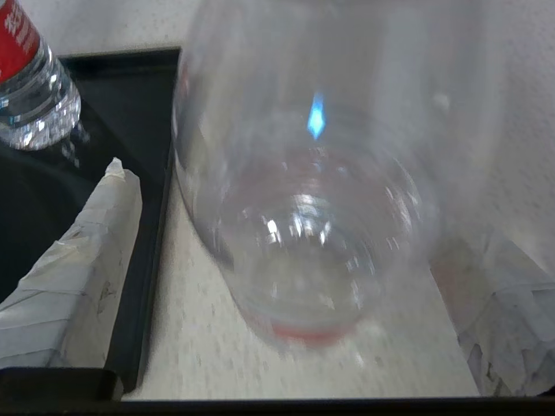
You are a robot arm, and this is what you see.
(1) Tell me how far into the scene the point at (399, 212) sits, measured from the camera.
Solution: Approximately 20cm.
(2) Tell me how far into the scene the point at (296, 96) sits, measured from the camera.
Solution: Approximately 24cm.
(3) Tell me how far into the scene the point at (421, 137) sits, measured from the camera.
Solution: Approximately 23cm.
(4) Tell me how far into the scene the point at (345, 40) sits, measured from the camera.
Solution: Approximately 26cm.
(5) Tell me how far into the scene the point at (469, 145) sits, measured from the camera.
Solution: Approximately 24cm.
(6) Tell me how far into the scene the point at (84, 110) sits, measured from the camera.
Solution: Approximately 26cm.
